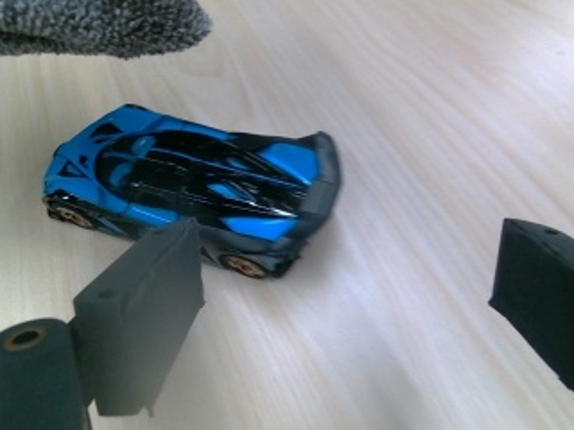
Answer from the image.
Between the surface at (512, 174) and the surface at (63, 97), the one closer to the camera is the surface at (512, 174).
In camera coordinates, the surface at (521, 258) has a depth of 76 mm.
The camera's distance to the surface at (201, 199) comes out to 173 mm.
The depth of the surface at (460, 122) is 224 mm.
The range from the camera to the surface at (388, 47) is 266 mm.
